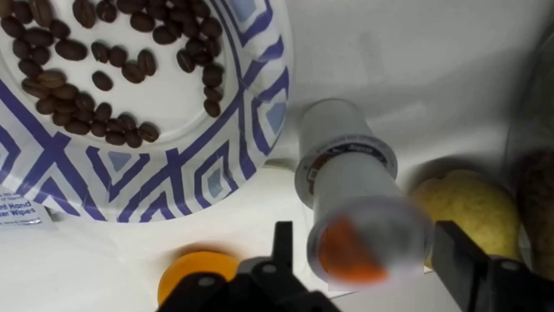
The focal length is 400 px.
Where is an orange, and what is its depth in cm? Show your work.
Position in the image: (198, 262)
Edge pixels: (158, 285), (233, 258)
Apparent size = sqrt((233 - 158)^2 + (285 - 258)^2) = 80 px
True size: about 5.1 cm
Distance from the camera = focal length * true size / apparent size = 400 * 5.1 / 80 = 25.5 cm
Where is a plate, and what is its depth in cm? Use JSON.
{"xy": [102, 181], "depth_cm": 20.5}
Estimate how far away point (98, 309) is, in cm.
31.1
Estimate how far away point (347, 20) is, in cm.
18.5
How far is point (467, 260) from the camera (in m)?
0.133
